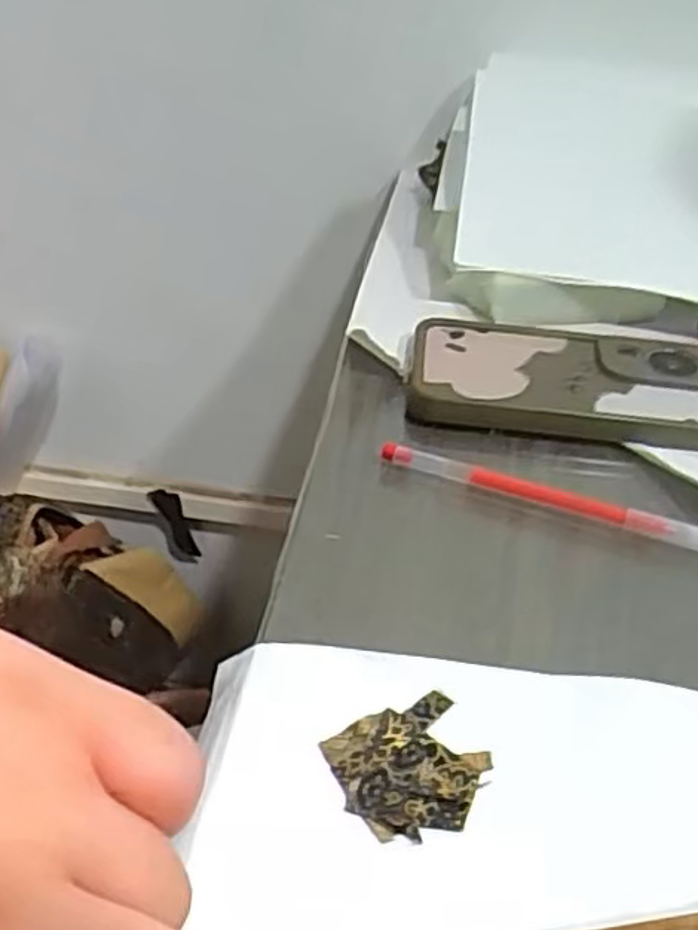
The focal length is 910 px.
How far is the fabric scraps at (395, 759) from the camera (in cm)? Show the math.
Edge pixels: (348, 813), (489, 752)
Actual size: about 4.8 cm
Apparent size = sqrt((489 - 348)^2 + (813 - 752)^2) = 154 px
Distance from the camera = focal length * actual size / apparent size = 910 * 4.8 / 154 = 28.4 cm
